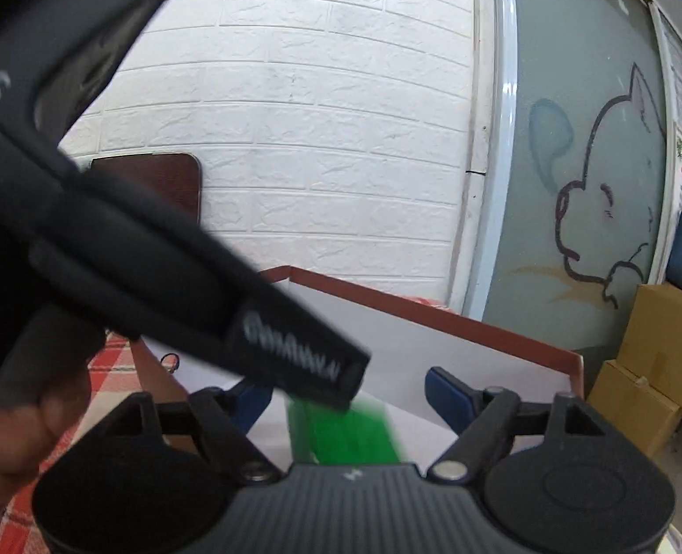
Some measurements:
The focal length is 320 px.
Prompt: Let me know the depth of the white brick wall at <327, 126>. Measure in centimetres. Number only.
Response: 50.2

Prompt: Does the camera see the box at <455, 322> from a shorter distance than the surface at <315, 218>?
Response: yes

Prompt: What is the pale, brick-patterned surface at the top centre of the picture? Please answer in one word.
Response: Wall

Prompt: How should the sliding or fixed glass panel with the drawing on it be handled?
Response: Gently, without striking it.

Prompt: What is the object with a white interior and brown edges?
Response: It is an open box.

